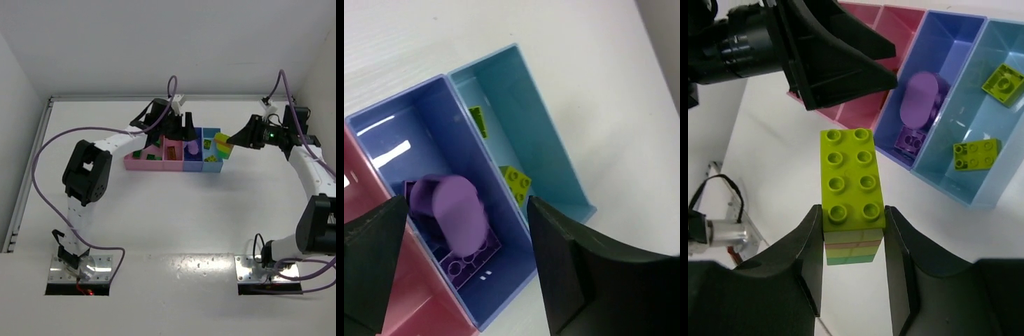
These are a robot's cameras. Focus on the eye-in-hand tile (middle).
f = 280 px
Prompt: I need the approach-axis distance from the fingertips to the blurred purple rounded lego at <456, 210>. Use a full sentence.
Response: Looking down the gripper's axis, the fingertips are behind the blurred purple rounded lego at <456, 210> by 2.1 centimeters.

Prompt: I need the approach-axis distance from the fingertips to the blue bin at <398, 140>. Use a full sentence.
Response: Looking down the gripper's axis, the fingertips are behind the blue bin at <398, 140> by 9.1 centimeters.

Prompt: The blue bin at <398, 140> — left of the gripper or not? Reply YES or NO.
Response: YES

